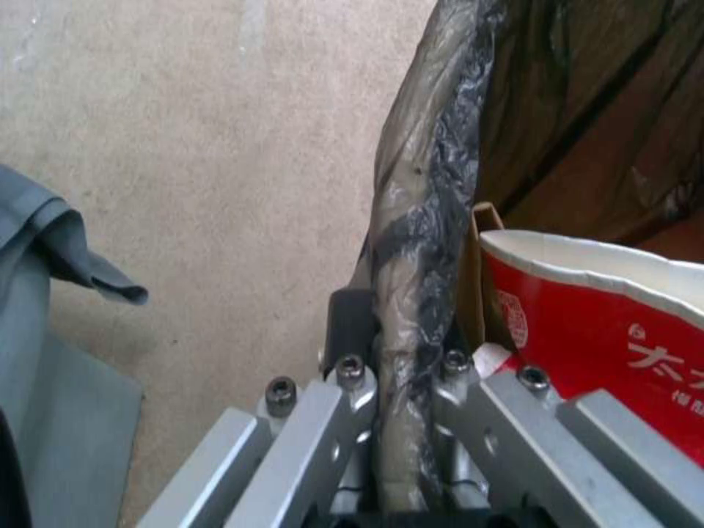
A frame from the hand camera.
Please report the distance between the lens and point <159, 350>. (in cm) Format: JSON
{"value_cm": 46.5}

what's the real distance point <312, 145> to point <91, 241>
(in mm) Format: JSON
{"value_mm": 350}

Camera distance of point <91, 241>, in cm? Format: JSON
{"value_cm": 52.0}

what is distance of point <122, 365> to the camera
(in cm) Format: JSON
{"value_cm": 45.4}

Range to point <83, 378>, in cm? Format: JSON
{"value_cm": 34.3}

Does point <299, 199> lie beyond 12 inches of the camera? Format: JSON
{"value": true}

